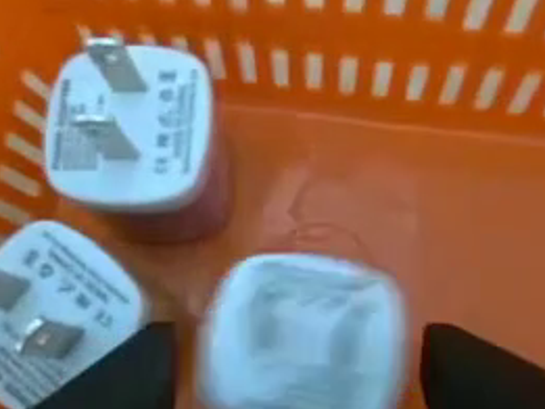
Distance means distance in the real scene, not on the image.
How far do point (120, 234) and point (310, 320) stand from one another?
52mm

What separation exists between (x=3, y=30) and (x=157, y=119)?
3.7 centimetres

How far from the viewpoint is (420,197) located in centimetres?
14.3

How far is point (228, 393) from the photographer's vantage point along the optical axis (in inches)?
3.96

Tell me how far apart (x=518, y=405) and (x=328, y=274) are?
0.120 feet

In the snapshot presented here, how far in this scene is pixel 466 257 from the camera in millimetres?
139

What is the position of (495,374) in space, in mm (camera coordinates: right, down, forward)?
(28, 22, 86)

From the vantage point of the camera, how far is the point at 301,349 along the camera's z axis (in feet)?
0.33

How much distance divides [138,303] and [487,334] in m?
0.07

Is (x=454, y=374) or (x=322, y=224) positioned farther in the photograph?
(x=322, y=224)

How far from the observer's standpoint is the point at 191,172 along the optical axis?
0.367 feet

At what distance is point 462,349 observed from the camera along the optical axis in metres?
0.10

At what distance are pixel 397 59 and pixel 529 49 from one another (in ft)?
0.07

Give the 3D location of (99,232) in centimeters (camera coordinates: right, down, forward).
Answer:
(-3.7, 0.6, 14.4)

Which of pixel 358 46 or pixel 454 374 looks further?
pixel 358 46

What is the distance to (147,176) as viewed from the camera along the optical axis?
11.2cm

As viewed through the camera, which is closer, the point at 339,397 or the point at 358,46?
the point at 339,397

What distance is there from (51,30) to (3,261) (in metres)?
0.05

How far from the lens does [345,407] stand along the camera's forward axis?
0.320 feet

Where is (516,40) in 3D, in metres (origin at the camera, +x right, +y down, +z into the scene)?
(0.042, -0.028, 0.119)

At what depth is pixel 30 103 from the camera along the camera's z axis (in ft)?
0.44
